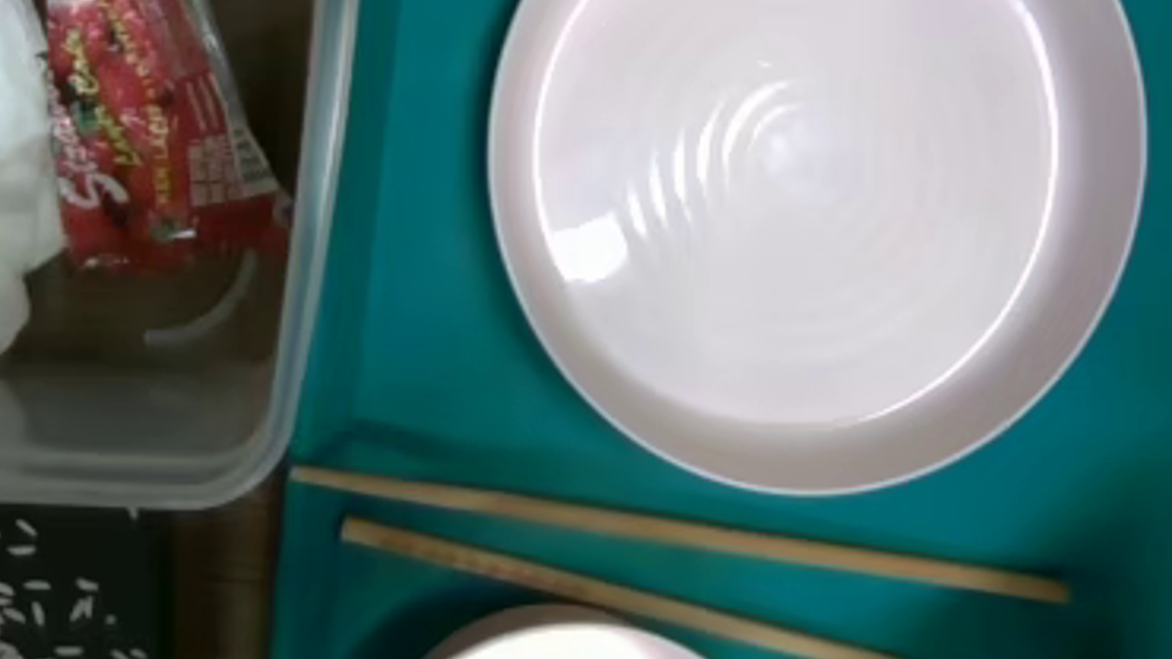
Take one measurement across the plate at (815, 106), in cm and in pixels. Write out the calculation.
True size ≈ 18.9 cm
Opposite edges: (489, 147), (1141, 147)
Size in the image = 1141 − 489 = 652 px
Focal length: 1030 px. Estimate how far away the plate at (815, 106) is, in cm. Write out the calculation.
Distance from the camera = focal length × true size ÷ size in the image = 1030 × 18.9 ÷ 652 = 29.9 cm
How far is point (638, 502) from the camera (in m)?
0.306
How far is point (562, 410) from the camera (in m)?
0.300
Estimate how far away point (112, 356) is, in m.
0.283
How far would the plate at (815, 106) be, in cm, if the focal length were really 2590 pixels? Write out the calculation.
Distance from the camera = focal length × true size ÷ size in the image = 2590 × 18.9 ÷ 652 = 75.1 cm
